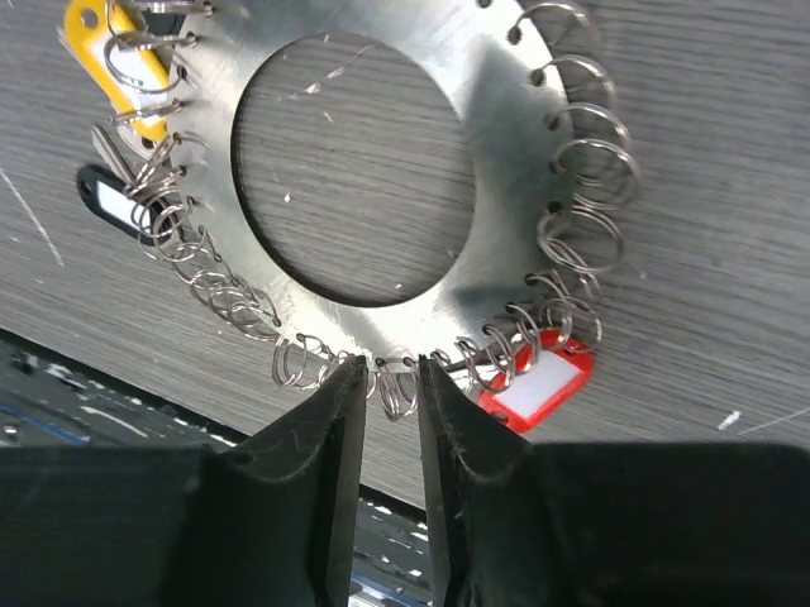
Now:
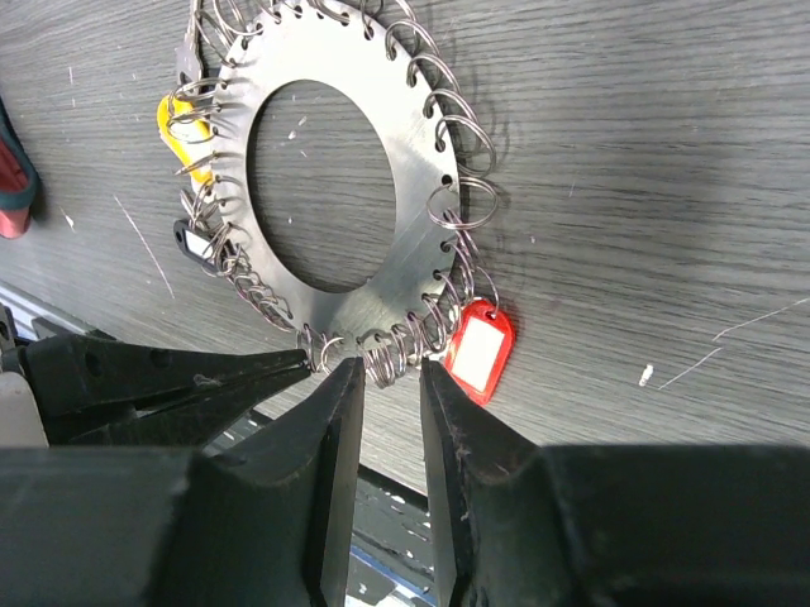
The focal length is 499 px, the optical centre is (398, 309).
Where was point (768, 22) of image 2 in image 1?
out of view
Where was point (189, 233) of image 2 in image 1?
[105, 186]
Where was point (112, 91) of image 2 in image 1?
out of view
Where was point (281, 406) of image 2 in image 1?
[230, 408]
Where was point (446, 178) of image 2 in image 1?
[560, 194]
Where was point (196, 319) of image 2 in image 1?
[101, 296]
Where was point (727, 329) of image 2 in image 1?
out of view
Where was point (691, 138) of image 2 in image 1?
out of view
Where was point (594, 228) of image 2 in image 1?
[723, 275]
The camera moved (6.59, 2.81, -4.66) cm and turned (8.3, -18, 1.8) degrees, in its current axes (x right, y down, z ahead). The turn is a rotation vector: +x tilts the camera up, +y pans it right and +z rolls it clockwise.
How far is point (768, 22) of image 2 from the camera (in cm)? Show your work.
Same point in image 1: out of view, so can't triangulate
Depth by eye ≈ 10.7 cm
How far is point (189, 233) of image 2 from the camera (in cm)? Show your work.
Same point in image 1: (105, 186)
Lens distortion: small
Corrected for the turn = (105, 186) rotated by (-8.3, 18, -1.8) degrees = (290, 276)
Shift in x = 290 − 189 = 101 px
Pixels from centre = 290 − 398 = -108 px
Depth = (focal length × move right − pixels from centre × move ahead) ÷ shift = (499 × 6.59 − (-108) × (-4.66)) ÷ 101 = (3288.41 − 503.28) ÷ 101 = 2785.13 ÷ 101 = 27.6 cm
